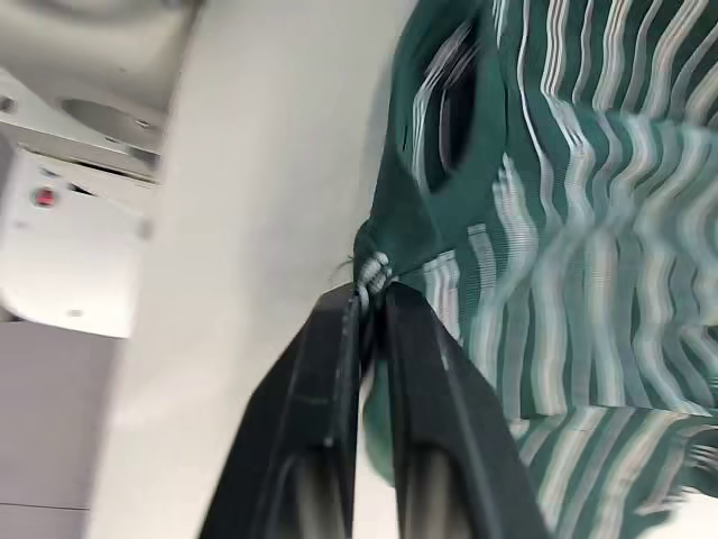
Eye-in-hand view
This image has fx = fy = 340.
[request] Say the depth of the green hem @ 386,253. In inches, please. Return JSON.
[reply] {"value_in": 4.3}
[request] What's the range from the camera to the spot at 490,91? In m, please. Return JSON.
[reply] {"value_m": 0.142}
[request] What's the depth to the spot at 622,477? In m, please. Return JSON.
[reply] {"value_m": 0.161}
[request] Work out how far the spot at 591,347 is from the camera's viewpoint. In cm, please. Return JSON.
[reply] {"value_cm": 16.0}
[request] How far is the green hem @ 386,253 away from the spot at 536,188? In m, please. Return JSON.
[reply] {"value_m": 0.085}
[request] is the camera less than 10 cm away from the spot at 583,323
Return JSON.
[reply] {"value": false}
